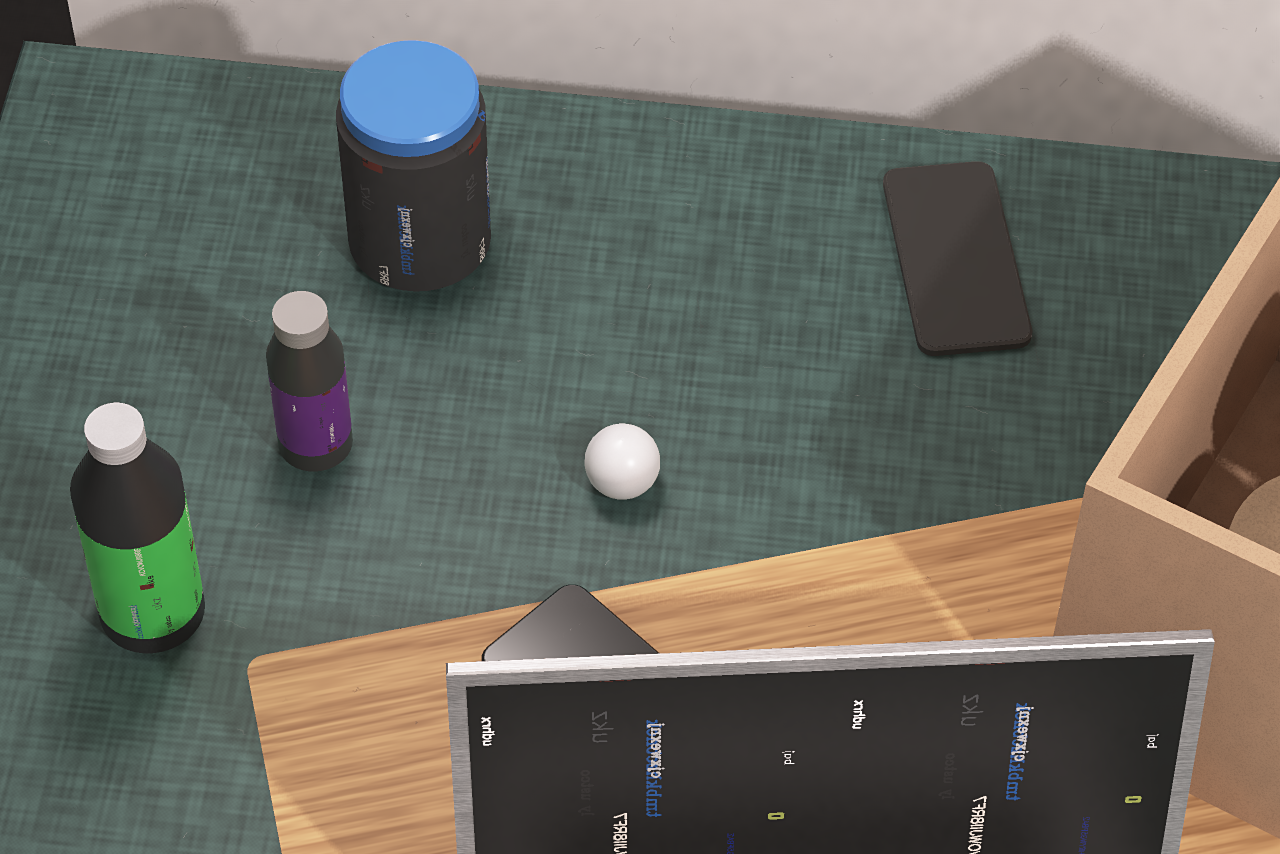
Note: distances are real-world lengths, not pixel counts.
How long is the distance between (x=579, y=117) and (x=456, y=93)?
0.605 feet

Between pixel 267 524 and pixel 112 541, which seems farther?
pixel 267 524

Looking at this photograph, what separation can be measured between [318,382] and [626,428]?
6.88 inches

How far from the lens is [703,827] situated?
1555mm

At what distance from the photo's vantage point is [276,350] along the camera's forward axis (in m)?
1.745

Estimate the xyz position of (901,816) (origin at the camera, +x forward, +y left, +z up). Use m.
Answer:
(1.558, -0.128, -0.191)

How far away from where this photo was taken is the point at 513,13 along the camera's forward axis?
2107mm

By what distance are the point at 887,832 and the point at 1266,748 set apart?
0.211 m

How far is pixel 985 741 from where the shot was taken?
1525 millimetres

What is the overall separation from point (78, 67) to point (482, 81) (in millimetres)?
298

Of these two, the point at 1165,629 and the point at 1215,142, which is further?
the point at 1215,142

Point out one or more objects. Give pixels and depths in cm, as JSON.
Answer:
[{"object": "phone", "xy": [956, 259], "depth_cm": 190.2}, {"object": "jar", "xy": [414, 165], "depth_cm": 179.7}]

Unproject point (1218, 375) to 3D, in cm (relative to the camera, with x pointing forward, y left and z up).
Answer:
(169.5, -30.8, 2.7)

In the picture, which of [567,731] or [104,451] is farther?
[104,451]

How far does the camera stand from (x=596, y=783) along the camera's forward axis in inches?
60.17

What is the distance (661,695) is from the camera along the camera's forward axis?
58.65 inches

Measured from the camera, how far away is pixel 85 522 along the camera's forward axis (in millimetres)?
1654

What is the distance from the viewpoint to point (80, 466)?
1.652 meters
